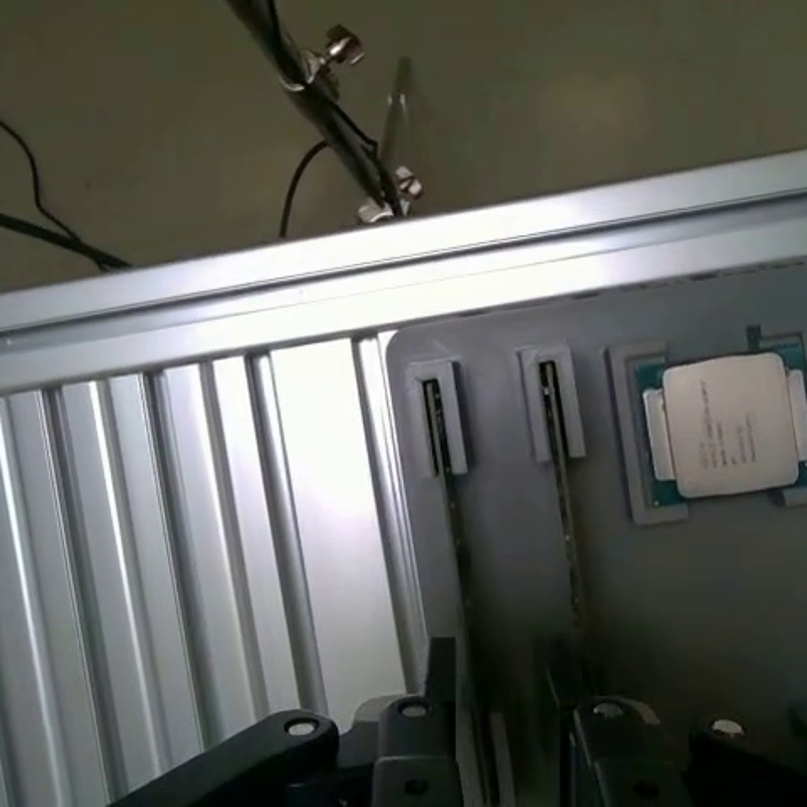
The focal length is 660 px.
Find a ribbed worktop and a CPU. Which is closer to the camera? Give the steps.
Ribbed worktop: at (111, 557), depth ~ 24.8 cm
CPU: at (727, 429), depth ~ 20.4 cm
Comparison: 20.4 < 24.8
Answer: CPU
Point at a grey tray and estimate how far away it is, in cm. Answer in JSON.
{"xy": [715, 639], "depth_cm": 21.9}
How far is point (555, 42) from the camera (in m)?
1.075
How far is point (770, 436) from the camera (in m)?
0.203
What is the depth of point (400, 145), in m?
1.091
